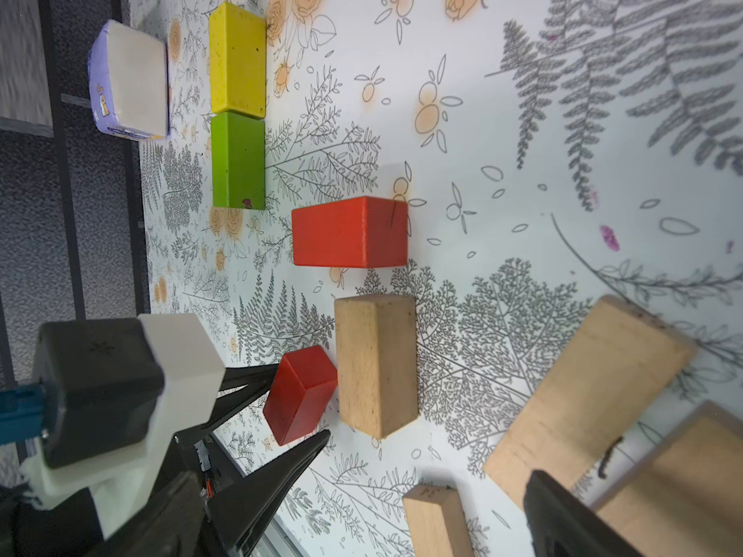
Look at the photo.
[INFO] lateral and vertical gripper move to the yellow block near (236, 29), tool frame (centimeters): left 8; up 14
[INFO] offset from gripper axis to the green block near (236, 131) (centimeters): left 9; up 8
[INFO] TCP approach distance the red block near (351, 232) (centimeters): 8
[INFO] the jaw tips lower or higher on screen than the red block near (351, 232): lower
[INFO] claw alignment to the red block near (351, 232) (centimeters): left 0; up 5
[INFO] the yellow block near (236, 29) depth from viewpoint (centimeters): 22
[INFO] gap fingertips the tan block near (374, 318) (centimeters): 7
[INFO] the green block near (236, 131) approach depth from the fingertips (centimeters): 20
